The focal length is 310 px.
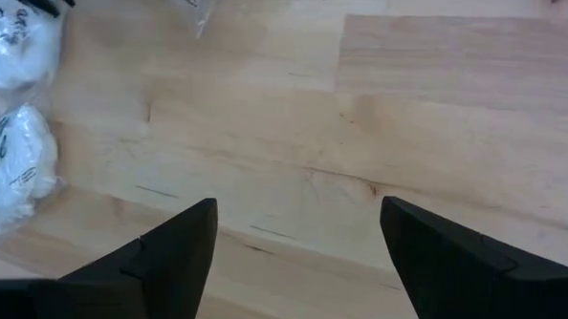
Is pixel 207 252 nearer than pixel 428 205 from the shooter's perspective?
Yes

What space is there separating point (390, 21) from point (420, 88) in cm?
3.9

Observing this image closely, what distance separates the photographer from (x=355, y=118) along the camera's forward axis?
0.172 metres

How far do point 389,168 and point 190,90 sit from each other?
5.19 inches

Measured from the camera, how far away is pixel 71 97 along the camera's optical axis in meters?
0.233

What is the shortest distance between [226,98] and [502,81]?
14.8 cm

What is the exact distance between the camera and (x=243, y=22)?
0.191 metres

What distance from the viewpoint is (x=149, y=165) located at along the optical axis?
211 millimetres

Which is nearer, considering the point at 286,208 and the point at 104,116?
the point at 286,208

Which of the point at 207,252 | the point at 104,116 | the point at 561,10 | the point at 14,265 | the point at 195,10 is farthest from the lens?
the point at 14,265

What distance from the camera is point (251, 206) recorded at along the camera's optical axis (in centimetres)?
18.9

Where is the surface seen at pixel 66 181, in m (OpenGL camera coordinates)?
(-0.167, -0.017, -0.234)

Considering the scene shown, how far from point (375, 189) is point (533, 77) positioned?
89mm

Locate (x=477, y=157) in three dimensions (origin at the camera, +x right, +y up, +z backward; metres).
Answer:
(0.095, 0.001, -0.154)

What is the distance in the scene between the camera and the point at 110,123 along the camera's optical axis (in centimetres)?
22.2

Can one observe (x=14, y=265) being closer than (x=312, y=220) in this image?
No

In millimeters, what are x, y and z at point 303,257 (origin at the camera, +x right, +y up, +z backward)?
(11, -56, -179)

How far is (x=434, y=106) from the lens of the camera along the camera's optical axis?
16.0cm

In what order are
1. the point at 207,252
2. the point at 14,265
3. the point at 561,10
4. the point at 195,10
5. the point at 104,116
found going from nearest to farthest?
the point at 207,252 < the point at 561,10 < the point at 195,10 < the point at 104,116 < the point at 14,265

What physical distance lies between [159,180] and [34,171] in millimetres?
88

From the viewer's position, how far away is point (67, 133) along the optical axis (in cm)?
23.4

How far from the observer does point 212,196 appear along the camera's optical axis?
0.197 metres

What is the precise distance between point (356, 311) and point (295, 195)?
0.236ft
